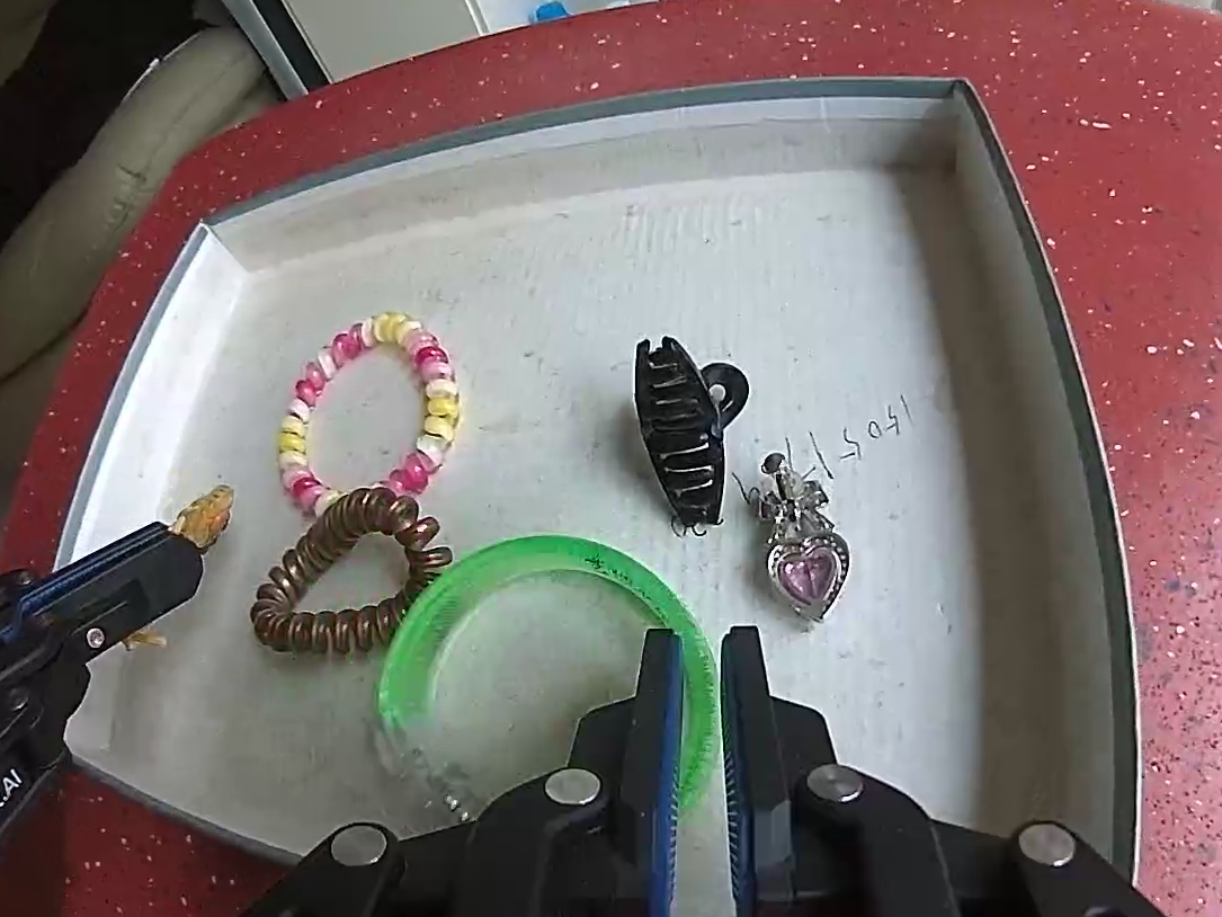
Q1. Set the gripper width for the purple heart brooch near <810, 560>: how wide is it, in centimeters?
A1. About 1.4 centimeters.

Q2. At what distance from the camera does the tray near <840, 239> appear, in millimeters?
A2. About 188 millimeters.

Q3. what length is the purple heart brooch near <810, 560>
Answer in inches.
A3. About 1.3 inches.

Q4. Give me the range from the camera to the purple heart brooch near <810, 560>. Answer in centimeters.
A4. About 14.2 centimeters.

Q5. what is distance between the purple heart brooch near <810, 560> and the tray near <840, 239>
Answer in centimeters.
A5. About 9.9 centimeters.

